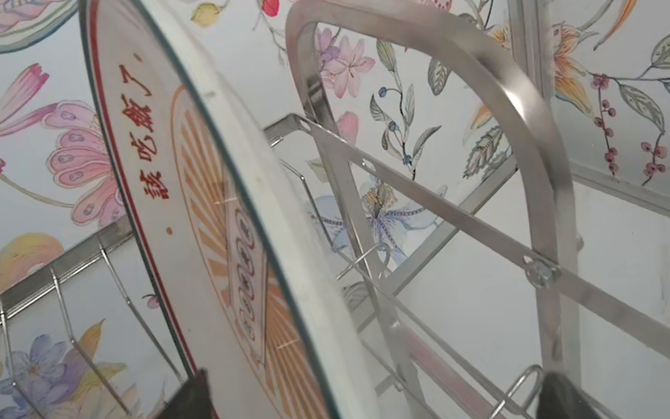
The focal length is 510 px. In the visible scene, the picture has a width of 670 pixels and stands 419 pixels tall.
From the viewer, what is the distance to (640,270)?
0.55 meters

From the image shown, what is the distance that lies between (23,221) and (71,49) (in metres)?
0.13

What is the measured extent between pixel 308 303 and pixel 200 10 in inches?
15.60

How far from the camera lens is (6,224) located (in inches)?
15.94

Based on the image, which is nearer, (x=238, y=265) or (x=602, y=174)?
(x=238, y=265)

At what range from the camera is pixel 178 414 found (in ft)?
0.30

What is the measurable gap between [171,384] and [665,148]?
0.63 meters

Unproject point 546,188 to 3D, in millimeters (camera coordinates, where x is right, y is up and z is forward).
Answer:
(75, 8, 176)

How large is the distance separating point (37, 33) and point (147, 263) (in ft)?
0.70

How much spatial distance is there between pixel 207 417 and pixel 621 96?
2.232ft

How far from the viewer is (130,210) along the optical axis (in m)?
0.25

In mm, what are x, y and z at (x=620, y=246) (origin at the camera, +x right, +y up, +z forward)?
(329, -36, 578)

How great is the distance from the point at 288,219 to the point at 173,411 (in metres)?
0.04

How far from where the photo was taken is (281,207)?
0.08 m

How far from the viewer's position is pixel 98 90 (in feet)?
0.68

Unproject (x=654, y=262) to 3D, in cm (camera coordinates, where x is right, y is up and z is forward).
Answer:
(35.0, -5.1, 54.9)

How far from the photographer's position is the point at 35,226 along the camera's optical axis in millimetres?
417

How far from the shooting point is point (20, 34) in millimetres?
358

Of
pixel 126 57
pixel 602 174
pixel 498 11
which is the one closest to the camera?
pixel 126 57

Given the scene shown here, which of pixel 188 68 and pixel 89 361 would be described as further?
pixel 89 361

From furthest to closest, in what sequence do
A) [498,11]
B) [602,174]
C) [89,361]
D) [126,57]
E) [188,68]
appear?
[602,174]
[498,11]
[89,361]
[126,57]
[188,68]

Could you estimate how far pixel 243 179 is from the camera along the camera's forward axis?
0.08 m

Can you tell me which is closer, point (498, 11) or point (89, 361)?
point (89, 361)
